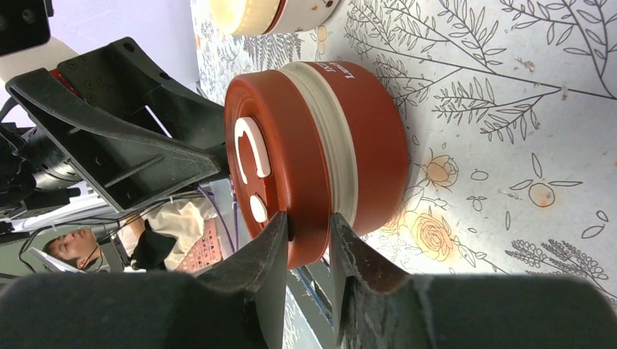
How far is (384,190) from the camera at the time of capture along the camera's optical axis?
165 millimetres

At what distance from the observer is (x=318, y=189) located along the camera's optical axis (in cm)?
14.4

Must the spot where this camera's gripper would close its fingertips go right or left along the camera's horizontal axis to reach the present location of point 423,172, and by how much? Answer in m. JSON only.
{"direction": "right", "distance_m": 0.061}

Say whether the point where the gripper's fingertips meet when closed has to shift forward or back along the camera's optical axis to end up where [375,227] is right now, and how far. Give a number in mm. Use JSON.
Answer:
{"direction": "forward", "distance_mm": 33}

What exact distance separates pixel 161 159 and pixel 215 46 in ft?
1.228

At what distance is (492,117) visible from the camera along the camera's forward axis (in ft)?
0.419

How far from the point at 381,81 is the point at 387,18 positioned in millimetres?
33

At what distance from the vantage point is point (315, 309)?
34.8 cm

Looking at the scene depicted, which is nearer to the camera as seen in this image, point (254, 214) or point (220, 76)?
point (254, 214)

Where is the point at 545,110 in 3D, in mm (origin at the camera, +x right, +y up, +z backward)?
(83, 24, -110)

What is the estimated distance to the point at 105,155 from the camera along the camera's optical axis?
0.208 m

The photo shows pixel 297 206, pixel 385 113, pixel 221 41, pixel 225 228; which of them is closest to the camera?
pixel 297 206

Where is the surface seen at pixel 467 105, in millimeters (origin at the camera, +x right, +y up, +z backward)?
(68, 32, -137)

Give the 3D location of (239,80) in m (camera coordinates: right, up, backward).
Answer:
(-0.037, 0.050, -0.160)

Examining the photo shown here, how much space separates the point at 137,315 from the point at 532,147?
0.134 meters

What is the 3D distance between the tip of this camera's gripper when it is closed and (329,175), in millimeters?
22

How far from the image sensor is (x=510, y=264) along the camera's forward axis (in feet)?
0.442

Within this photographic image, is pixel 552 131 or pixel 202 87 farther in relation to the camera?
pixel 202 87

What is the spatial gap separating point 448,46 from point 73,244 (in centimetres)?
196.1

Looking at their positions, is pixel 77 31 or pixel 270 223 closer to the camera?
pixel 270 223

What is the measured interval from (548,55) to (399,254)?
134mm

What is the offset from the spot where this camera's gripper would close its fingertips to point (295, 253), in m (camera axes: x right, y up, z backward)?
(-0.007, -0.019, -0.005)

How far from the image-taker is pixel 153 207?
85.5 cm

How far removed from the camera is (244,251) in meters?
0.093

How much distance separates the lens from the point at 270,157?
15.1 centimetres

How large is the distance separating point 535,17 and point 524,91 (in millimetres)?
24

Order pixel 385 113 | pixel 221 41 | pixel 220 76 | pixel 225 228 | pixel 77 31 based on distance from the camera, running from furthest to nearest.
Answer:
pixel 225 228 → pixel 77 31 → pixel 220 76 → pixel 221 41 → pixel 385 113
